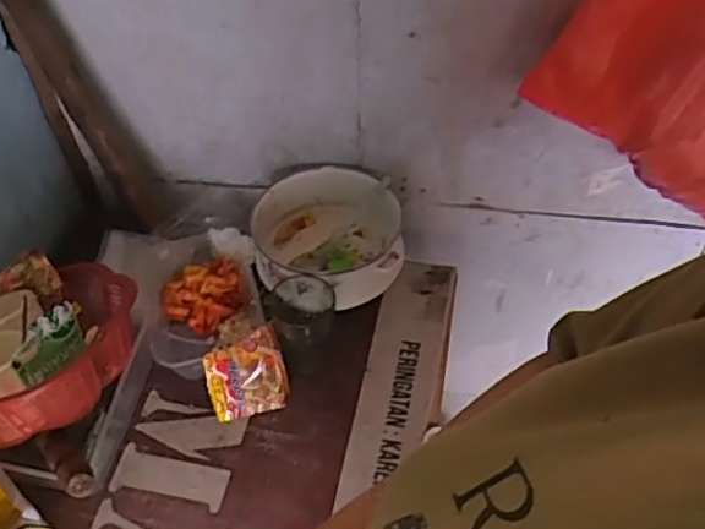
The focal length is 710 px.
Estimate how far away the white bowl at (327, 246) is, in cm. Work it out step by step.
Edges: (251, 235), (402, 235)
Real size ≈ 17.3 cm
Apparent size = 402 - 251 = 151 px
Distance from the camera = focal length · real size / apparent size = 710 · 17.3 / 151 = 81.3 cm
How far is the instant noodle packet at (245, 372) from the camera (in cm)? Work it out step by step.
Edges: (253, 329), (276, 410)
Real size ≈ 8.6 cm
Apparent size = √((276 - 253)² + (410 - 329)²) = 84 px
Distance from the camera = focal length · real size / apparent size = 710 · 8.6 / 84 = 72.7 cm
